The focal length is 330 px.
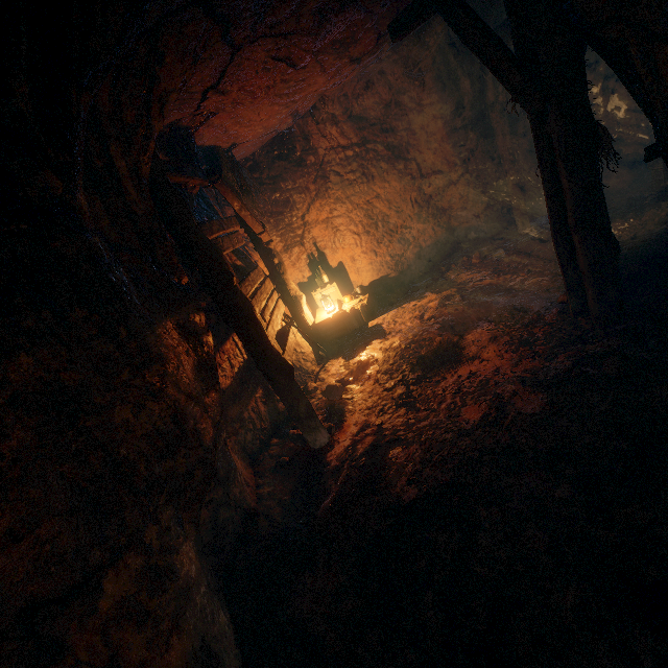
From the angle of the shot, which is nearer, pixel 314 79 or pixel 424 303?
pixel 314 79

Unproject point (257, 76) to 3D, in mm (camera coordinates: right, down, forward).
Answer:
(-940, -3153, 4094)

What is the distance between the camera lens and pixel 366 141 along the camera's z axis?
24.9 ft

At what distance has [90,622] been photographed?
195 cm

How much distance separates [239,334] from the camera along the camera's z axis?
13.5ft

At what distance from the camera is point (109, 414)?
261 cm

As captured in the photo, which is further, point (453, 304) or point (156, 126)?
point (453, 304)

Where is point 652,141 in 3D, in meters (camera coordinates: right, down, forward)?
(7.64, -4.61, 8.00)

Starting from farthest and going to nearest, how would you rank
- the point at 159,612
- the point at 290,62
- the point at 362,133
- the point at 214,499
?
1. the point at 362,133
2. the point at 290,62
3. the point at 214,499
4. the point at 159,612

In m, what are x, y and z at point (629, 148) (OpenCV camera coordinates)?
(6.70, -4.19, 7.56)

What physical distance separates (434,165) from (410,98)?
1527mm

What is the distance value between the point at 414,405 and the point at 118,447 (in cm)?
349

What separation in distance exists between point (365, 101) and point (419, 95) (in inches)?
44.8

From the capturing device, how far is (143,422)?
2893 millimetres

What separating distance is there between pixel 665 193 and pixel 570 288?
3.97m

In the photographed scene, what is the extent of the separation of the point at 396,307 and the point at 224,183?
422 centimetres

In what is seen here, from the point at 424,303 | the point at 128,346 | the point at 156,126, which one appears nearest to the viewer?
the point at 128,346

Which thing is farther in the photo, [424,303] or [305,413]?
[424,303]

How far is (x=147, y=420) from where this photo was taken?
2.93m

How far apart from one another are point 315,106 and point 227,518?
24.8 feet

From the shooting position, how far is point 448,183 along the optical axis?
8289 mm

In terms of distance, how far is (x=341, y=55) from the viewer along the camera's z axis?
4.71 meters

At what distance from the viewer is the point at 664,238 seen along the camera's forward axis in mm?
4992
